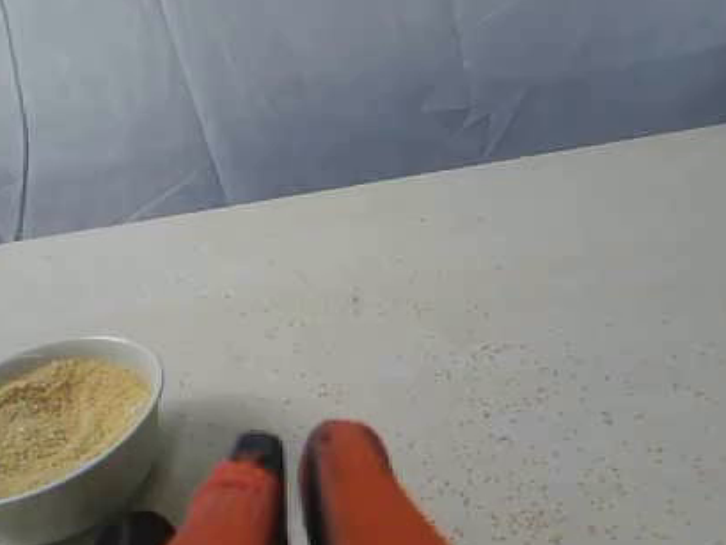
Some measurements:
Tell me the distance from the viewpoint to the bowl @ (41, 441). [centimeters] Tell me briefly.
The depth of the bowl @ (41, 441) is 40.8 cm.
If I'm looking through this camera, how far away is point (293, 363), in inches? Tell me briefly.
The distance between the lens and point (293, 363) is 19.8 in.
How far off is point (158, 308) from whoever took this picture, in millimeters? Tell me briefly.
From where the picture was taken, point (158, 308) is about 591 mm away.
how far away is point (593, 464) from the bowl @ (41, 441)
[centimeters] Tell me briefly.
The straight-line distance between the bowl @ (41, 441) and point (593, 464) is 25.3 cm.
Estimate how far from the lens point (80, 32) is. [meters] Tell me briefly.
The depth of point (80, 32) is 0.771 m.
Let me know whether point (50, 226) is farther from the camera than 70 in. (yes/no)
no
